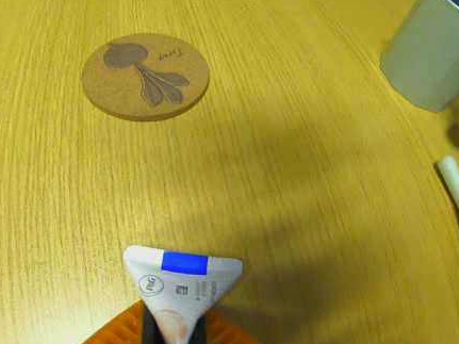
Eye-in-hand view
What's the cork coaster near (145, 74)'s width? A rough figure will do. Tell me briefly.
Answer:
Approximately 3 inches.
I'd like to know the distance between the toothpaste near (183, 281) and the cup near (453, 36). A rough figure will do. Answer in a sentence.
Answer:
I get 9 inches.
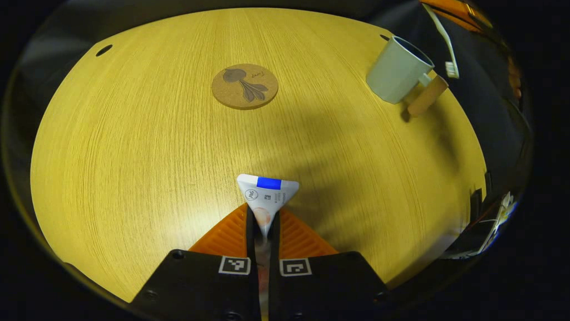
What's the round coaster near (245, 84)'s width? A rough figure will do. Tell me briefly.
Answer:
Approximately 3 inches.
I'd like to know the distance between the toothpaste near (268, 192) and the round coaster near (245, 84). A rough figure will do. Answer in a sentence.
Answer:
I get 6 inches.
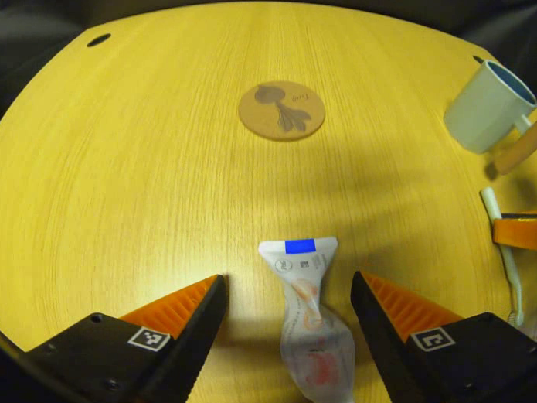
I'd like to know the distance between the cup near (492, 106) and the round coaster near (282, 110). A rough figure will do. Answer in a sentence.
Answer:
I get 8 inches.
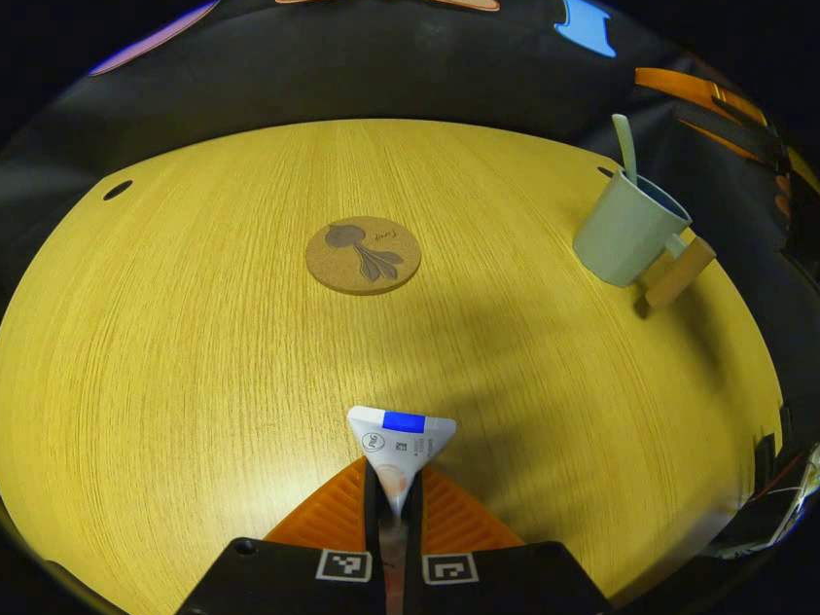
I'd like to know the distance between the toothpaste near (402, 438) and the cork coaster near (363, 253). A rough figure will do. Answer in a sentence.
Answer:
I get 6 inches.
